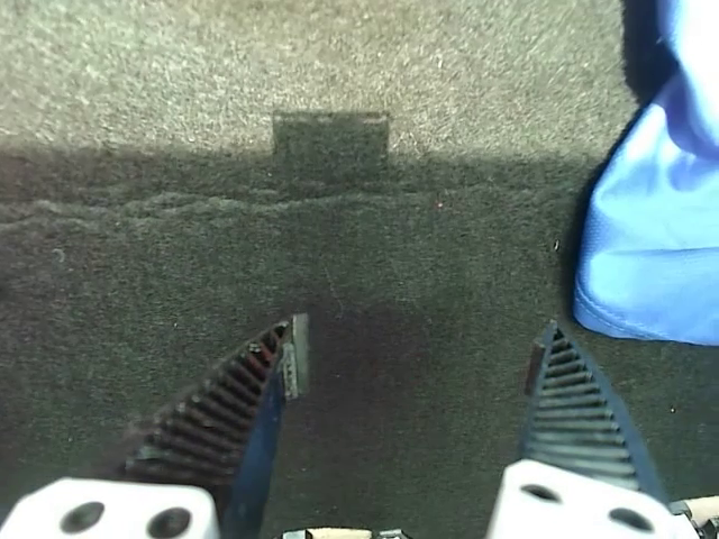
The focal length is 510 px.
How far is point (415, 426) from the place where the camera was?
242 mm

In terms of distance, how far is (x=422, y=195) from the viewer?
0.183 meters

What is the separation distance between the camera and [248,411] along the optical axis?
0.325 ft

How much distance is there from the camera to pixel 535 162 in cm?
17.8

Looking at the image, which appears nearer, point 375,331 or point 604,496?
point 604,496

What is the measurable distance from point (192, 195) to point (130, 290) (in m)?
0.048

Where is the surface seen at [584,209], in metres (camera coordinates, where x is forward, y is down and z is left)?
(0.189, -0.019, -0.088)

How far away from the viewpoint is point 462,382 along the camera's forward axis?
23.0cm

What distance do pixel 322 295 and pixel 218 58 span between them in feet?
0.304

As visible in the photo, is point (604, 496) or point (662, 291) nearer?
point (604, 496)

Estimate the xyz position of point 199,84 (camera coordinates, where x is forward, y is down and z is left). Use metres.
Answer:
(0.159, -0.055, 0.046)

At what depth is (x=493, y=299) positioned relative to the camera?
208 mm

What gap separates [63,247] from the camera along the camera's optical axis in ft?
0.607

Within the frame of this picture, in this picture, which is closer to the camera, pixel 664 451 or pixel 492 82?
pixel 492 82

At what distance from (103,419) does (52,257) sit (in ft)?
0.271

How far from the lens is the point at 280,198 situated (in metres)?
0.180

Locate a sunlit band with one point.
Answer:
(169, 66)

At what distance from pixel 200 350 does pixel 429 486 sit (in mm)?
141
